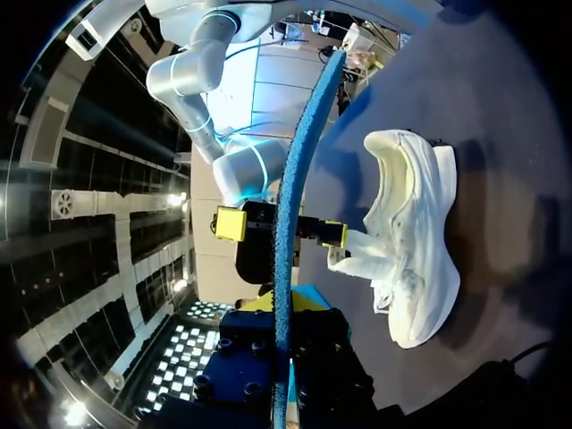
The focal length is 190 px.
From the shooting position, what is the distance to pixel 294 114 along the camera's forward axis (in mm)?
2107

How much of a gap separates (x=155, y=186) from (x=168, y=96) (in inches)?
251.13

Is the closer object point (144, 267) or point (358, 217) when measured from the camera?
point (358, 217)

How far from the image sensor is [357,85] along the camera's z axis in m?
1.751

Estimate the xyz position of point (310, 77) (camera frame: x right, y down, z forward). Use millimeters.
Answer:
(363, -1953, 2052)

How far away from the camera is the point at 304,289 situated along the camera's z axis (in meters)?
0.719

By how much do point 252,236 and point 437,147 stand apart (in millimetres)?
274

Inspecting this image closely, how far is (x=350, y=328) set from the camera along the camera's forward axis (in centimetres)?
40.1

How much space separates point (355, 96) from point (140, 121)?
5.413 m

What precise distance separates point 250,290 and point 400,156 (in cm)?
269.2

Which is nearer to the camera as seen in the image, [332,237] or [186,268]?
[332,237]

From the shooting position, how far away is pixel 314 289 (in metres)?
0.716

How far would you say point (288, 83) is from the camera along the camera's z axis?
2027mm

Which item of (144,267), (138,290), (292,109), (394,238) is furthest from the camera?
(144,267)

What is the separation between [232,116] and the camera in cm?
169.8

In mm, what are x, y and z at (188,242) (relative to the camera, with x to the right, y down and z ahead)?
(-3772, 928, 6710)

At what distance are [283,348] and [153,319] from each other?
747.1cm

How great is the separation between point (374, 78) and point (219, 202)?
216.8 centimetres

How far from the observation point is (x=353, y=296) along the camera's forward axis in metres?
0.422

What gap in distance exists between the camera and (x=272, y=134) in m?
2.097

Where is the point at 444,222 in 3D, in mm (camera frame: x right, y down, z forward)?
(212, 5, 183)

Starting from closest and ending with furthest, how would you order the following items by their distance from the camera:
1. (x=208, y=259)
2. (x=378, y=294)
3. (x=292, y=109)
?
(x=378, y=294)
(x=292, y=109)
(x=208, y=259)

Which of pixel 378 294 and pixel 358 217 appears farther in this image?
pixel 358 217
